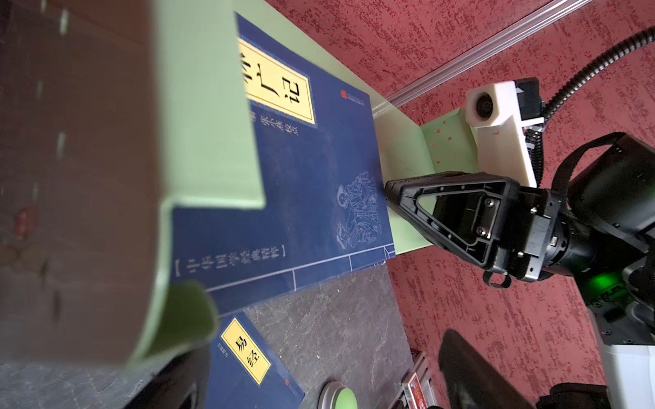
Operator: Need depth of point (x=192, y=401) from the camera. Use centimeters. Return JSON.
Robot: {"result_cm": 8.5}
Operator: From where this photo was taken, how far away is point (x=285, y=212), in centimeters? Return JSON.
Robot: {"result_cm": 13.6}
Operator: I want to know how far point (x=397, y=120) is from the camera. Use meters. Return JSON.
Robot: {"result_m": 0.398}
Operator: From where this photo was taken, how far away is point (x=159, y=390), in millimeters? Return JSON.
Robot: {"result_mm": 72}
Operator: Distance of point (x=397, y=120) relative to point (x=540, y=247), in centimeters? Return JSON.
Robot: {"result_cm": 24.9}
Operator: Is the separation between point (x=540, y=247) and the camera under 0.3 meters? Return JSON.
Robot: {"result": true}
